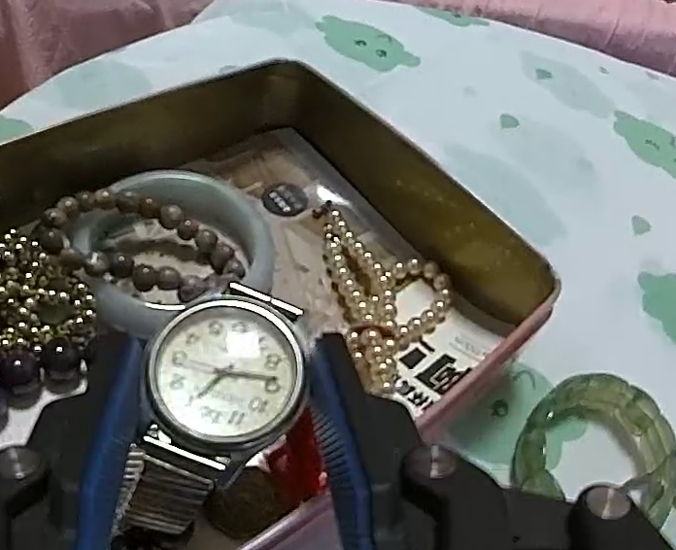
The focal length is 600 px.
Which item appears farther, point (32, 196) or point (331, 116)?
point (331, 116)

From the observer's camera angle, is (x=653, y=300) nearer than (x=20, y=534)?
No

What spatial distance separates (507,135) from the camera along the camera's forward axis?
0.299 metres

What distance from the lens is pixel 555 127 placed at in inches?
12.20

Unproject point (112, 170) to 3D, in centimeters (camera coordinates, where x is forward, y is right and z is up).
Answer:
(21.5, -8.7, 4.0)

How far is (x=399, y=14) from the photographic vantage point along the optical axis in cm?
36.1

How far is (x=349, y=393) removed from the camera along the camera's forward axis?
10.2 cm

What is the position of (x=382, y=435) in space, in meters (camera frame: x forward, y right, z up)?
(0.091, 0.008, -0.025)

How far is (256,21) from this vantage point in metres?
0.327

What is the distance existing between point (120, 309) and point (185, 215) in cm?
5.6

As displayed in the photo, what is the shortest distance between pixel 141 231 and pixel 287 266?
0.057 metres

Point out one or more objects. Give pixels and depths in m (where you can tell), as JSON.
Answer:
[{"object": "green glass bangle", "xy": [596, 441]}, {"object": "cloud-print tablecloth", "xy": [674, 218], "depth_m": 0.278}, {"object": "open metal tin", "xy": [441, 208], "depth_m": 0.215}, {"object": "pale jade bangle", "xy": [184, 184]}, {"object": "silver wristwatch", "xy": [227, 378], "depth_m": 0.121}]

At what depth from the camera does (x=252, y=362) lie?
12.4 cm

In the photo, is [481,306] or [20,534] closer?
[20,534]

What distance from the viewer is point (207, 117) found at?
0.758 feet

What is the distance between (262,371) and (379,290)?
0.324ft

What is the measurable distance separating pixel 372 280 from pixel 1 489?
164mm

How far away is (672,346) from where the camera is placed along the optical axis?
0.752 feet
